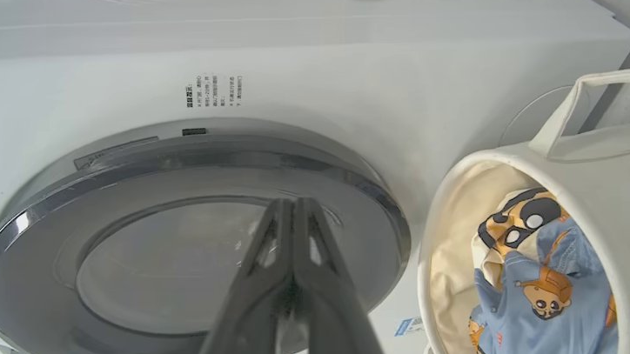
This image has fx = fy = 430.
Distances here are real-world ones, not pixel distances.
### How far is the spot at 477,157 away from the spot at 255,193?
Around 0.218 m.

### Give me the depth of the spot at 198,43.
It's 0.328 m away.

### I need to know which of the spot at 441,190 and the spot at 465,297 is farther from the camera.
It's the spot at 465,297.

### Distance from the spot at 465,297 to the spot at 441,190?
The distance is about 0.163 m.

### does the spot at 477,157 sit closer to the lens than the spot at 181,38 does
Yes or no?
No

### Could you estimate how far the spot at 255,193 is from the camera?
I'd say 0.407 m.

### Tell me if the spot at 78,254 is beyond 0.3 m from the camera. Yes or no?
Yes

